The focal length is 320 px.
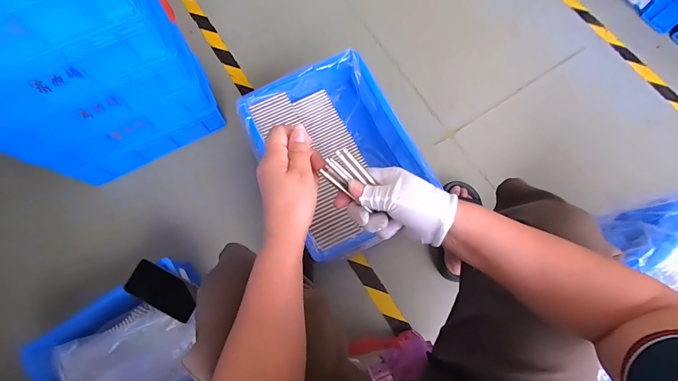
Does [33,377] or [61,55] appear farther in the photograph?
[33,377]

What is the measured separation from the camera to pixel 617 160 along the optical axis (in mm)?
1092

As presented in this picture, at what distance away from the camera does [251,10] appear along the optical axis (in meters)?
1.00

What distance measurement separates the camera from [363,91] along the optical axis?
750mm

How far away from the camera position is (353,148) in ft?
2.51

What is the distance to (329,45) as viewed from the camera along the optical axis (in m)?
0.98

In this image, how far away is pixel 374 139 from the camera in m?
0.80

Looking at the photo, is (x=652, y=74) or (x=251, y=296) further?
(x=652, y=74)

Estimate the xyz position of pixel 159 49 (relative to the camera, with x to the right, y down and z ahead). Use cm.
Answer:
(-34.1, -26.8, 61.1)

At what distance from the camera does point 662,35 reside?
971 millimetres

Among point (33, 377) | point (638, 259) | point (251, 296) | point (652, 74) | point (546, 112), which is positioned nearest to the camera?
point (251, 296)

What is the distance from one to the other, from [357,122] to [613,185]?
98.2 cm

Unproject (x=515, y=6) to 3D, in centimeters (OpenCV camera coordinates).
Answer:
(64.8, -67.3, 117.9)

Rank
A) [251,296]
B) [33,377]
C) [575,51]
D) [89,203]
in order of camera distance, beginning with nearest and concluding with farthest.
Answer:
[251,296] → [33,377] → [89,203] → [575,51]

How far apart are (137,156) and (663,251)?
3.693 feet

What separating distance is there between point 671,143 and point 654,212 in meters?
0.58

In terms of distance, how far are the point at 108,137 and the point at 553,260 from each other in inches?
34.99

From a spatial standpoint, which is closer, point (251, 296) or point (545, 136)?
point (251, 296)

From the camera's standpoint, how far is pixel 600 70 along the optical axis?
3.360 ft

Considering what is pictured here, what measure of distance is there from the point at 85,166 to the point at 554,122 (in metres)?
1.51

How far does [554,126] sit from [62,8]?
4.712 feet

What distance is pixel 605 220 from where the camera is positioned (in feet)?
2.12

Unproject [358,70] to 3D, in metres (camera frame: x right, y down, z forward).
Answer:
(0.044, -0.274, 0.737)
